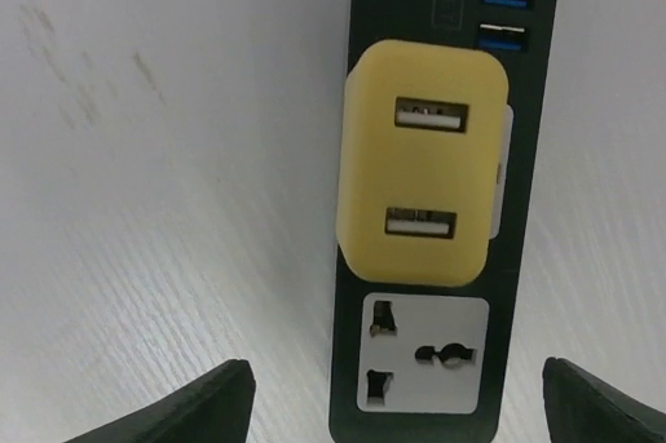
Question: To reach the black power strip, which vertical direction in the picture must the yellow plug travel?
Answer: up

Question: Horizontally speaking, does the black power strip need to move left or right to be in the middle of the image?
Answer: left

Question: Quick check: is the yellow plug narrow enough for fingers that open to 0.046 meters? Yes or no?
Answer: yes

